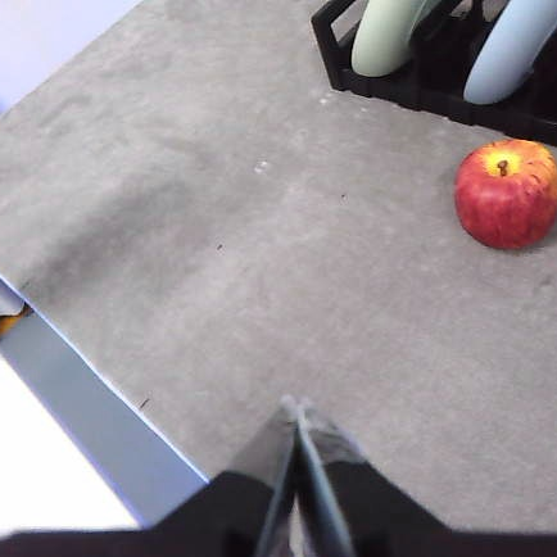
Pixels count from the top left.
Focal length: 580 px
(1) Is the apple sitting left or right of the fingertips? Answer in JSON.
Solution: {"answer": "right"}
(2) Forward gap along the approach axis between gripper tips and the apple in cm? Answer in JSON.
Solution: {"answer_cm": 27.5}
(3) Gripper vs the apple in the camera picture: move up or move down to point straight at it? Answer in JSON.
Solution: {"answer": "up"}
